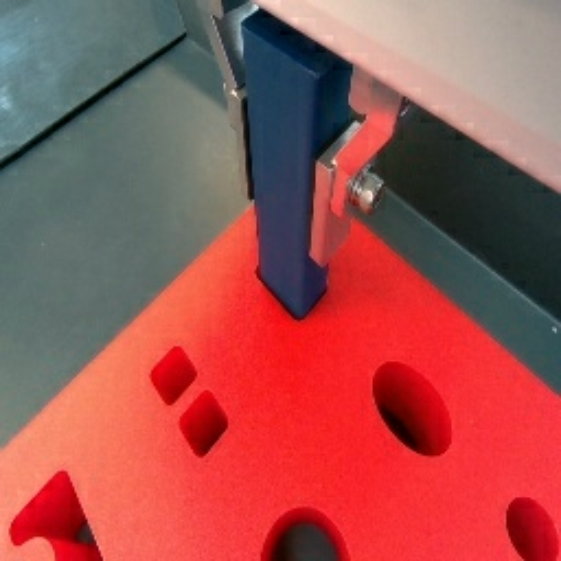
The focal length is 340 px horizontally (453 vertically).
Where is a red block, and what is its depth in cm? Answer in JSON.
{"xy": [443, 428], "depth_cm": 15.2}
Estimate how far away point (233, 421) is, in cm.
15.2
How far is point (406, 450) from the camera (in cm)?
14.2
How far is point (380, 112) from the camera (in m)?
0.10
